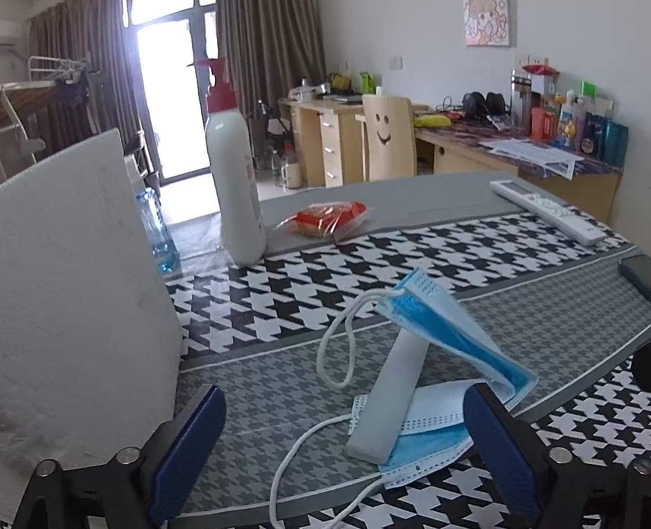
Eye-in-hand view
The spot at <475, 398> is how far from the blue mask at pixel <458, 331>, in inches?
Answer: 1.9 inches
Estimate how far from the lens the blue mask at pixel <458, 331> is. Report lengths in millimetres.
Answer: 138 millimetres
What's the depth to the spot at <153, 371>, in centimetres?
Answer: 15.4 centimetres
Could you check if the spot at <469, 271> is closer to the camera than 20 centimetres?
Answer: no
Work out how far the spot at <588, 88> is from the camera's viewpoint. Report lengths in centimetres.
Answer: 68.7 centimetres
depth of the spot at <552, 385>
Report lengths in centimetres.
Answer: 15.8 centimetres
